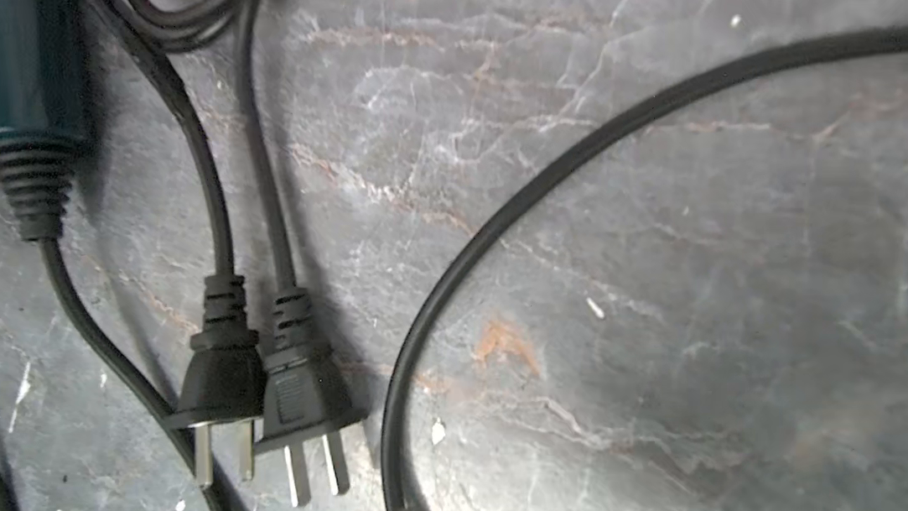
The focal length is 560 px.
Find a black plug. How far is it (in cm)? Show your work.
Pixel: (313, 409)
Edge pixels: (265, 394), (351, 401)
Apparent size = √((351 - 265)² + (401 - 394)²) = 86 px
True size ≈ 2.3 cm
Depth = focal length × true size / apparent size = 560 × 2.3 / 86 = 15.0 cm
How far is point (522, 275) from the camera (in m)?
0.146
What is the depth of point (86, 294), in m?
0.196
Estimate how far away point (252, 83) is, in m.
0.178
